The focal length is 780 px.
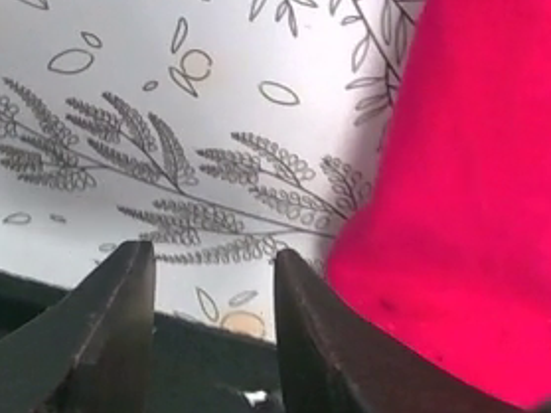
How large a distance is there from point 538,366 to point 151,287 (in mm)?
86

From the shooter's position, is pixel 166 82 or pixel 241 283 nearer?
pixel 166 82

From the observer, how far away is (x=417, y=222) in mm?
148

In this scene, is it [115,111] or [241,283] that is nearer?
[115,111]

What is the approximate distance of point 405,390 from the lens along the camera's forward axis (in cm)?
8.3

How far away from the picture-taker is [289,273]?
5.02 inches

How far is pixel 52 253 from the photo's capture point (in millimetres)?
169

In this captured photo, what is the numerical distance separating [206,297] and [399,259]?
0.150 ft

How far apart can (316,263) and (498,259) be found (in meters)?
0.038

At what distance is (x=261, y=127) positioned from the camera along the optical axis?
0.151 meters

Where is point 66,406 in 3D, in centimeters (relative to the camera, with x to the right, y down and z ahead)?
(-2.0, 1.9, 7.5)

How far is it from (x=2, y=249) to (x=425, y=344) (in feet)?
0.309

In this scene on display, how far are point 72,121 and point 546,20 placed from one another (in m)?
0.087

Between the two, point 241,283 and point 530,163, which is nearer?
point 530,163

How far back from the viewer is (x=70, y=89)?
14.6 cm

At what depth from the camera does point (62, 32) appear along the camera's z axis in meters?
0.139

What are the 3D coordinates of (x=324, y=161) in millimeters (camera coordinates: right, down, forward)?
(10, -9, 155)

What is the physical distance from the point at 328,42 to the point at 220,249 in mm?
52

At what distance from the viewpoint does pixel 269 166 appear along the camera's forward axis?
15.6cm

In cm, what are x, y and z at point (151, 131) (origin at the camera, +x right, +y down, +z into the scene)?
(-2.5, -1.5, 15.1)

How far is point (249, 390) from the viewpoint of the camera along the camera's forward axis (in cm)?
19.4
